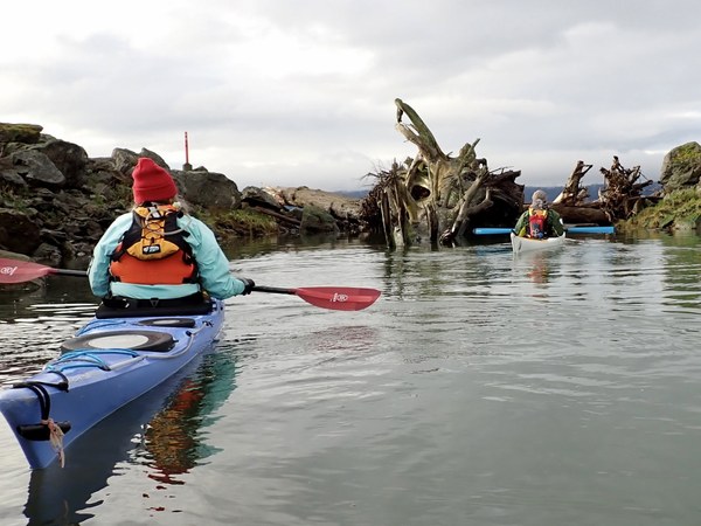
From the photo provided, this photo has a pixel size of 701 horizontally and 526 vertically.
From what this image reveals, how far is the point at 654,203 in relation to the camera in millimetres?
34844

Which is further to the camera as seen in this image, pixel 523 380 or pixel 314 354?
pixel 314 354

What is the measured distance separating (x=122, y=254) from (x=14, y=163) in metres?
21.8

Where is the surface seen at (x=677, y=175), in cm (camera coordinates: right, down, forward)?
(1602, -427, 3503)

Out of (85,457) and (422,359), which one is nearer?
(85,457)

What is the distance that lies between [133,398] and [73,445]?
2.83ft

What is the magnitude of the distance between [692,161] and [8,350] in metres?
34.8

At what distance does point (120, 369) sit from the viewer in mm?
4930

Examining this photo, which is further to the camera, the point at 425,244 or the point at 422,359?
the point at 425,244

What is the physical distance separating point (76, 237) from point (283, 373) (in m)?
19.2

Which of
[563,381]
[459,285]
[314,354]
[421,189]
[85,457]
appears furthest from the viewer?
[421,189]

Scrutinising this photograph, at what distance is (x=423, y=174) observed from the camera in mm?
28500

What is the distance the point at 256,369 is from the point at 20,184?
2103 centimetres

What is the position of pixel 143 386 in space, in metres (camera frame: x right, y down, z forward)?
(-1.55, 0.92, 5.35)

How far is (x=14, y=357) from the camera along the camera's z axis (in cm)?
712

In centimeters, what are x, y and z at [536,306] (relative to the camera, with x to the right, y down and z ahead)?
(247, 58, 946)

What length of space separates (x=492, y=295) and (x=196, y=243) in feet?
18.6

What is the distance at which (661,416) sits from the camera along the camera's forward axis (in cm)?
473

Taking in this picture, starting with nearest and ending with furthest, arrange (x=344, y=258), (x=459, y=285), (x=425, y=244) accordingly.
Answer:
(x=459, y=285) → (x=344, y=258) → (x=425, y=244)

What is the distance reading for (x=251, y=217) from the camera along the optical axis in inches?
1495

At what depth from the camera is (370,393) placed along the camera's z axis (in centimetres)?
552

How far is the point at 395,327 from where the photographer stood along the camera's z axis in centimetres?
838

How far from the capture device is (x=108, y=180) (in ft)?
102
